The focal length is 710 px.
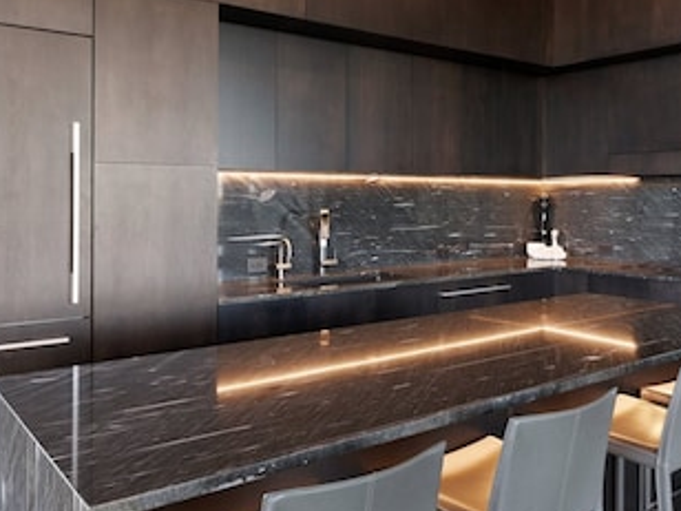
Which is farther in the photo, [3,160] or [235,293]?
[235,293]

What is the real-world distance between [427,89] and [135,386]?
10.5 feet

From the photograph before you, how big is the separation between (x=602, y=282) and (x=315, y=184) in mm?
1945

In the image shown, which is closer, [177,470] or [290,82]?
[177,470]

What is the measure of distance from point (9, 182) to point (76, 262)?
399mm

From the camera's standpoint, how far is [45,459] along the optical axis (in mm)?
1366

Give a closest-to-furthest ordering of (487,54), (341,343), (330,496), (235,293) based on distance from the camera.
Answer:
(330,496) → (341,343) → (235,293) → (487,54)

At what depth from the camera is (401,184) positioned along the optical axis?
4.81 meters

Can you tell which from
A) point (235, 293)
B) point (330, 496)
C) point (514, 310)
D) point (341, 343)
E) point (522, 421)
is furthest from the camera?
point (235, 293)

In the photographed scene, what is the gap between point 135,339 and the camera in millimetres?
3186

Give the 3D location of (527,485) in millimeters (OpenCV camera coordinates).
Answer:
(415, 504, 1570)

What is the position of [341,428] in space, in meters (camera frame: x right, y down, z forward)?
(0.01, 0.34, 1.44)

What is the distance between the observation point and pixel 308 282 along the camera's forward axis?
4.08 m

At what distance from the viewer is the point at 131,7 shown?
3.11 meters

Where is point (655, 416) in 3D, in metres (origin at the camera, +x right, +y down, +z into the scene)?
(1.02, 0.52, 2.27)

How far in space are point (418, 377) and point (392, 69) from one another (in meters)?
2.91

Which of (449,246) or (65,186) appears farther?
(449,246)

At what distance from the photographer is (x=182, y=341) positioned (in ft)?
10.9

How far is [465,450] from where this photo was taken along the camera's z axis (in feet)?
6.52

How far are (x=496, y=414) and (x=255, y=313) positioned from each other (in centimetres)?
171

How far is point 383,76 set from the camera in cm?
429

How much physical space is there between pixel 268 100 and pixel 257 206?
0.66 metres

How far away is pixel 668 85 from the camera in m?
4.33
